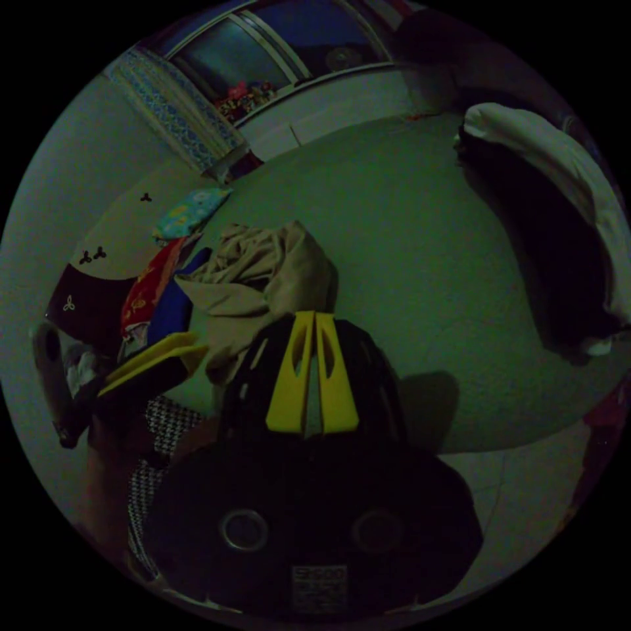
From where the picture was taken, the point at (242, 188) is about 109.6 centimetres away.
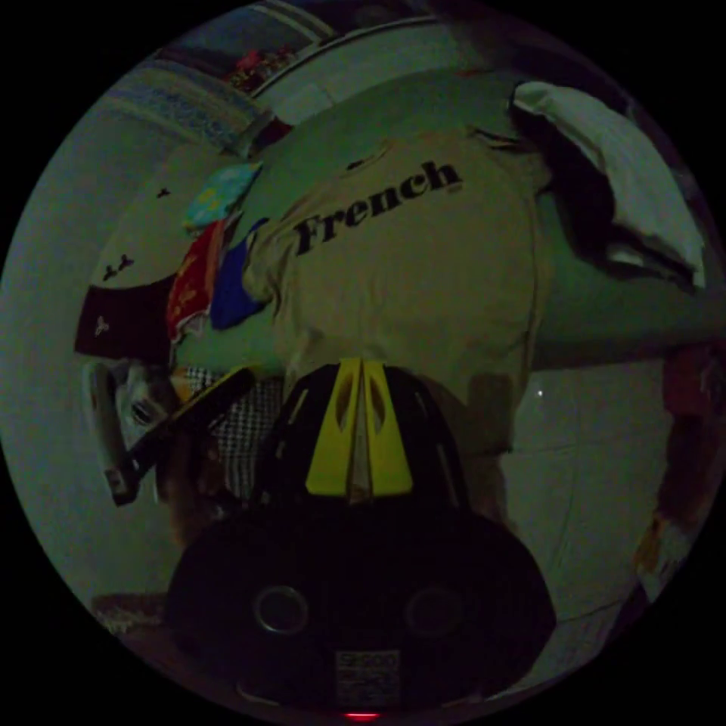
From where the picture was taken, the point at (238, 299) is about 61.8 centimetres away.
